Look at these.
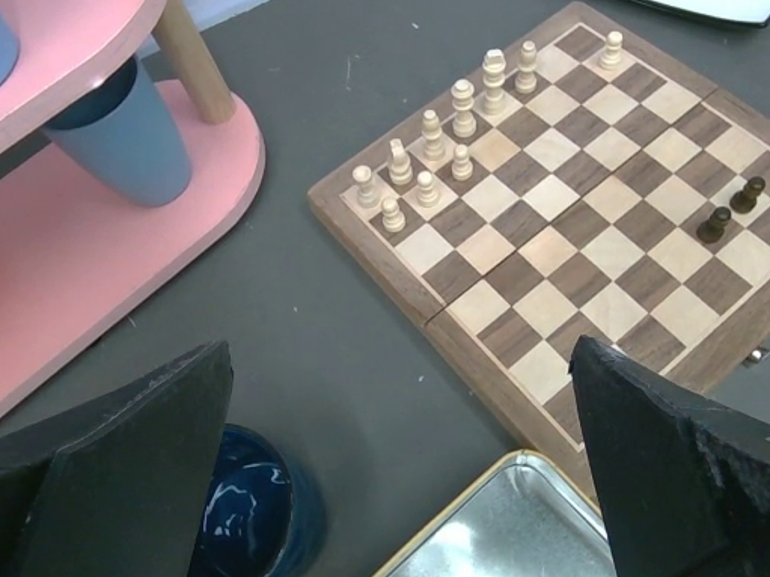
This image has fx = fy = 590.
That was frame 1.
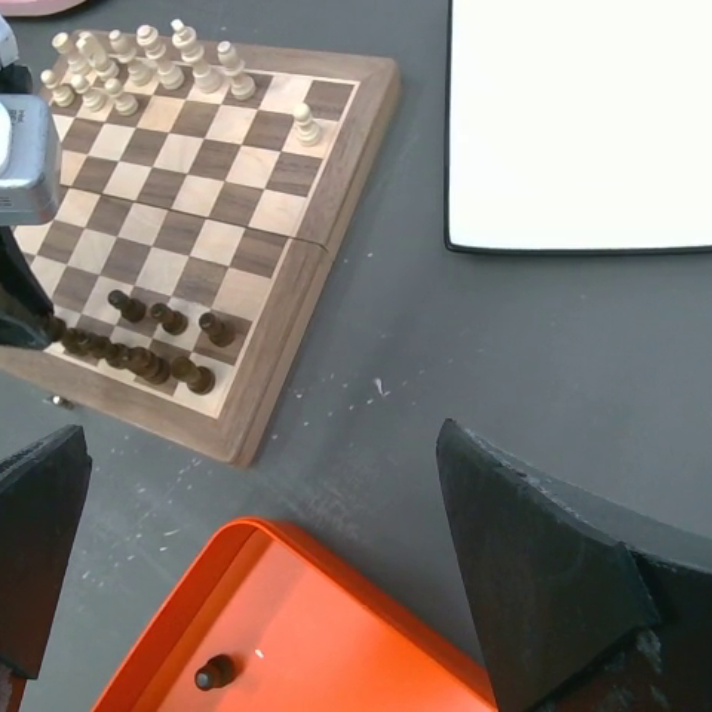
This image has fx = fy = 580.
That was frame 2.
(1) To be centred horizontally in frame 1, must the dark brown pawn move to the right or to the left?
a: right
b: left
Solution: b
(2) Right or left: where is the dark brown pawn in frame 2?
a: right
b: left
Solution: b
